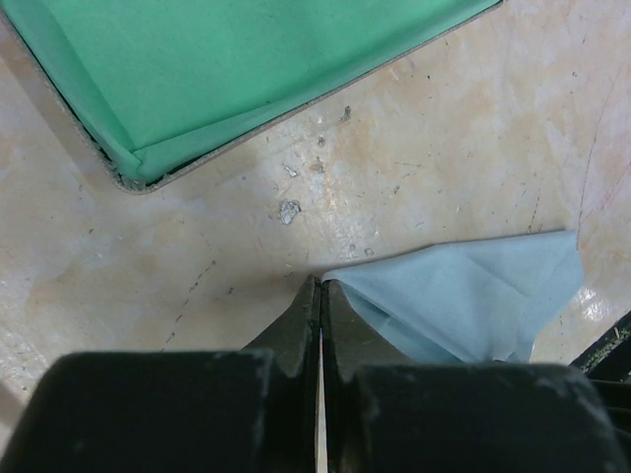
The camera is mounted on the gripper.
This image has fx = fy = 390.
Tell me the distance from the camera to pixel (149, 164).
4.5 in

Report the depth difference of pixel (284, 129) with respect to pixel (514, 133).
-1.7 in

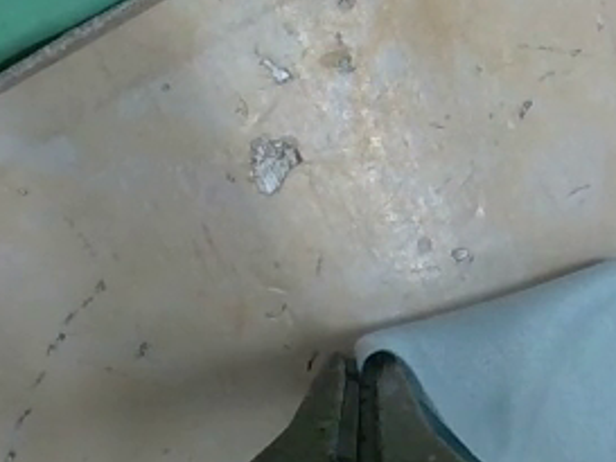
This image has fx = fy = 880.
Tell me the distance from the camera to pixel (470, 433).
6.2 in

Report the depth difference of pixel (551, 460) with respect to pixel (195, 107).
1.1 in

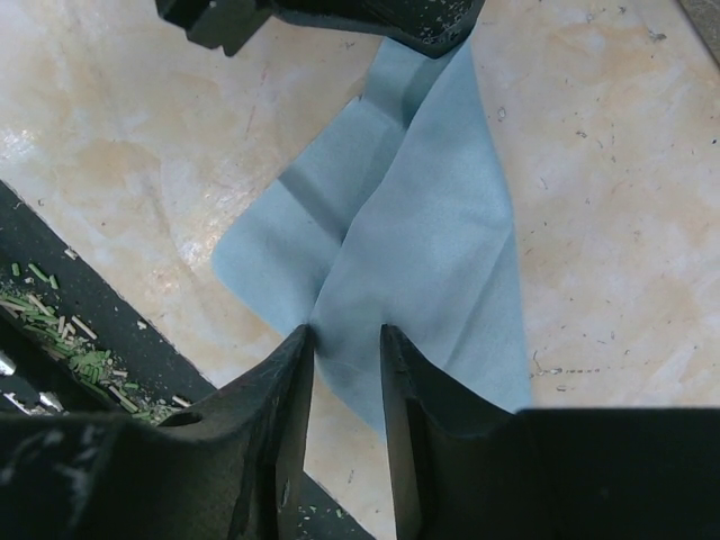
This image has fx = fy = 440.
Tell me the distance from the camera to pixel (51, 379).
6.0 in

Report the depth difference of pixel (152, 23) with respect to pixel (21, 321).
-1.2 in

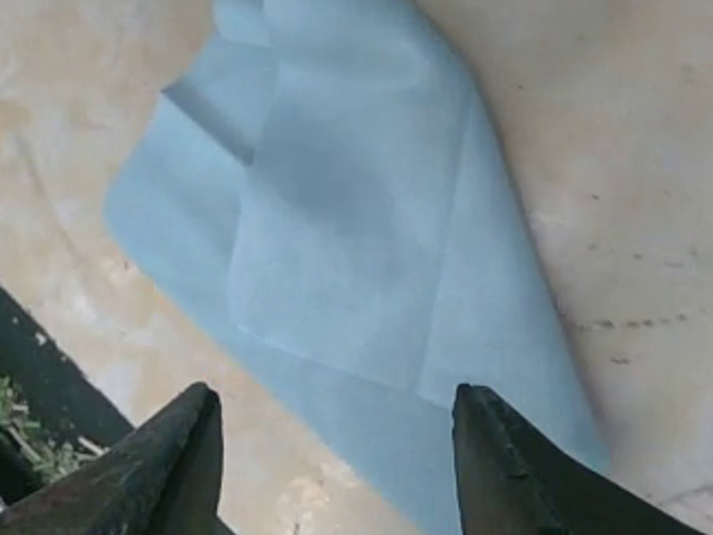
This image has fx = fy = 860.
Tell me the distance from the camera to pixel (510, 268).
7.5 in

